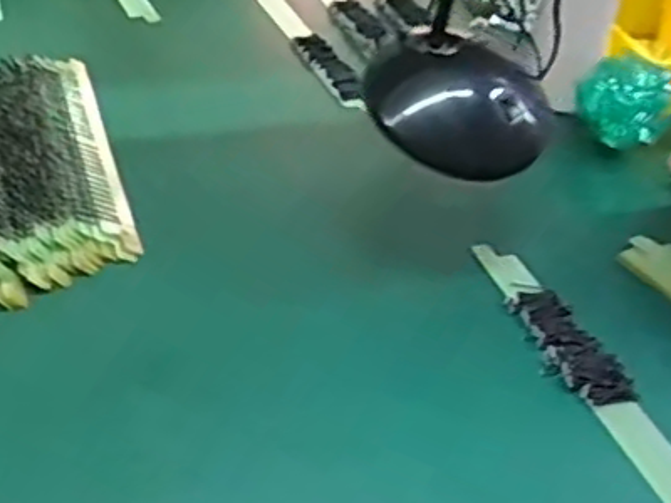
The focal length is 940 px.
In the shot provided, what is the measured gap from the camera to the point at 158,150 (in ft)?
2.568

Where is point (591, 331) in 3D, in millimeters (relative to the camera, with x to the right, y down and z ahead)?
(174, 54, 639)

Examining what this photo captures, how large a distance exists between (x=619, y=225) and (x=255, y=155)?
1.000ft

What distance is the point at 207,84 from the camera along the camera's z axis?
0.934 metres

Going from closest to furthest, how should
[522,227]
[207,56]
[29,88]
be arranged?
[522,227] < [29,88] < [207,56]

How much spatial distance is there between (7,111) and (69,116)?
2.02 inches

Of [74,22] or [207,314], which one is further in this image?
[74,22]

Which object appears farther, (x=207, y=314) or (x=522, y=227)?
(x=522, y=227)

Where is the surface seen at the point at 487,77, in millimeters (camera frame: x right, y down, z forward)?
(107, -122, 659)

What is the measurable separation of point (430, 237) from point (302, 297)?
0.123 m

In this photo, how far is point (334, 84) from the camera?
924 mm

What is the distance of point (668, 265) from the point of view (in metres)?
0.715

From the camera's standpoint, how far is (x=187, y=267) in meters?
0.684

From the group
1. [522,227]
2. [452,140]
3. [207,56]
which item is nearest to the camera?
[452,140]

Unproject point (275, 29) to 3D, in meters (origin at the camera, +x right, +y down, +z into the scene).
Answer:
(-0.063, -0.236, 0.998)

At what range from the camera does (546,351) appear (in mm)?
627

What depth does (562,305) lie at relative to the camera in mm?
658

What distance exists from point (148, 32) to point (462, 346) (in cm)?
54.5

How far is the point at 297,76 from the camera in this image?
0.942m

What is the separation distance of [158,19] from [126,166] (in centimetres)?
30.8

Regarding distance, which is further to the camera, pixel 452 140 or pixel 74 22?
pixel 74 22

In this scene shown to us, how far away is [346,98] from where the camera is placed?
2.959 ft

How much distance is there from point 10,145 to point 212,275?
0.675 ft
